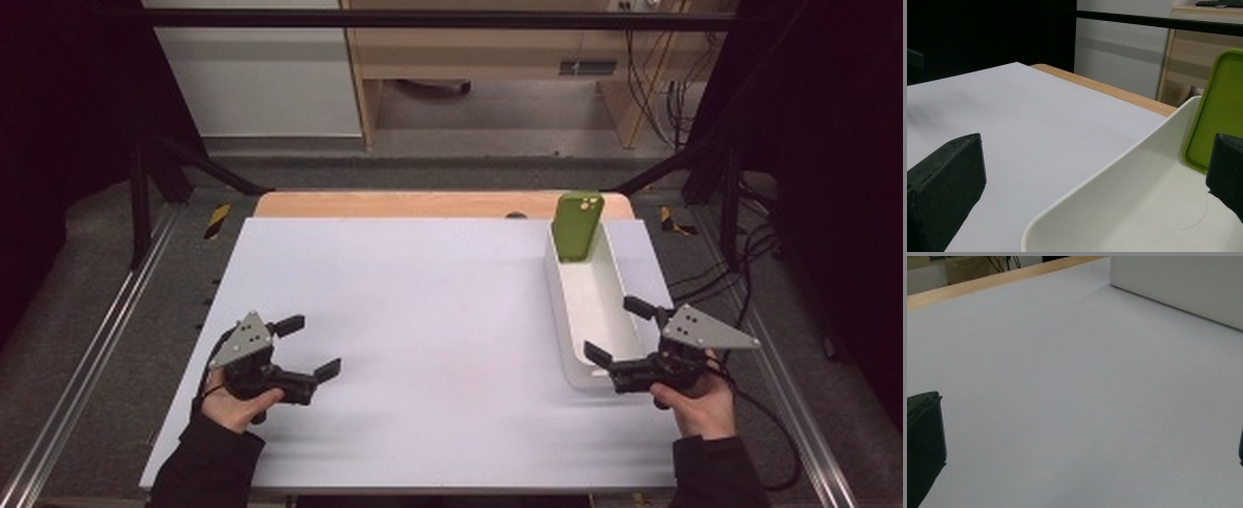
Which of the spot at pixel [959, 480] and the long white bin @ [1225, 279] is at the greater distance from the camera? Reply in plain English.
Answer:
That's the long white bin @ [1225, 279].
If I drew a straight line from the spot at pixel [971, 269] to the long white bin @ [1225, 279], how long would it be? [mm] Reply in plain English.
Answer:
Straight line: 1727 millimeters.
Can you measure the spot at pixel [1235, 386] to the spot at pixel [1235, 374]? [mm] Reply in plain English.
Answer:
It's about 24 millimeters.
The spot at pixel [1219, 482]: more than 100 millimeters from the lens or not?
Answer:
Yes.
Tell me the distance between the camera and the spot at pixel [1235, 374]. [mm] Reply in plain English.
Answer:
About 316 millimeters from the camera.
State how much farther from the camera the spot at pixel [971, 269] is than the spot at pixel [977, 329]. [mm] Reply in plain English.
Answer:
The spot at pixel [971, 269] is farther by 1454 millimeters.
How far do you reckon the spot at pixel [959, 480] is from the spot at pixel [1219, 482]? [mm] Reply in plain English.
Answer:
Around 172 millimeters, point to point.
